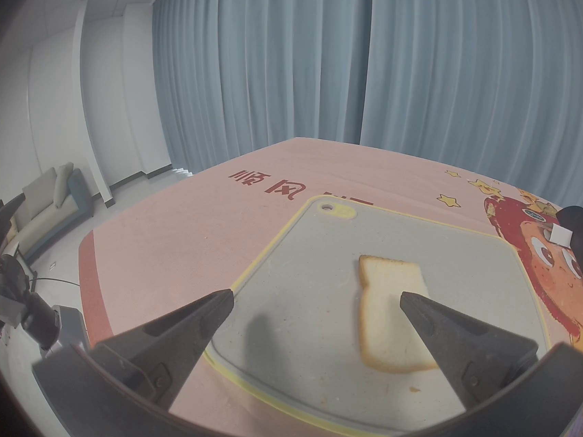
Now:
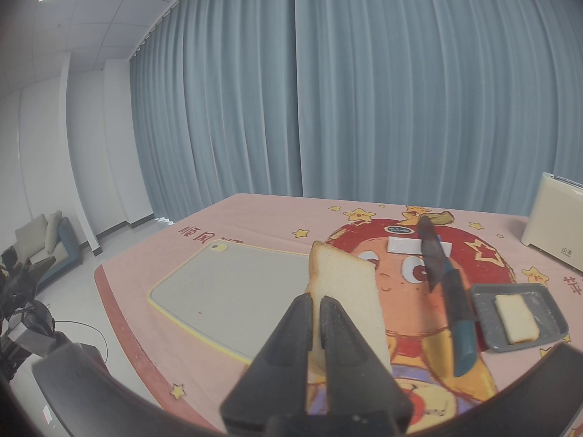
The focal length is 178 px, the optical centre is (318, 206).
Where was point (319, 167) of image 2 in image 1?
[382, 124]
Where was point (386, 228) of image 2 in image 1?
[524, 211]
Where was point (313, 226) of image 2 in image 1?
[453, 192]
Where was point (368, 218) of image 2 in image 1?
[499, 194]
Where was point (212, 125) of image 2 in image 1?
[250, 64]
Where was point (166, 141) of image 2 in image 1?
[191, 84]
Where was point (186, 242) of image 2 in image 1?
[253, 195]
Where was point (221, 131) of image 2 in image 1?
[260, 72]
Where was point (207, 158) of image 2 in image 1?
[240, 102]
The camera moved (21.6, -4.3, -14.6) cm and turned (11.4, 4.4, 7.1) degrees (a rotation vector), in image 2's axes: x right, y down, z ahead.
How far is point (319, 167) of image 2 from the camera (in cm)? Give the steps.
Match in image 1: (382, 124)
Lens distortion: too large to triangulate
Estimated depth ≈ 108.3 cm
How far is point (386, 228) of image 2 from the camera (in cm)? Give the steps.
Match in image 1: (524, 211)
Lens distortion: too large to triangulate
Estimated depth ≈ 38.6 cm
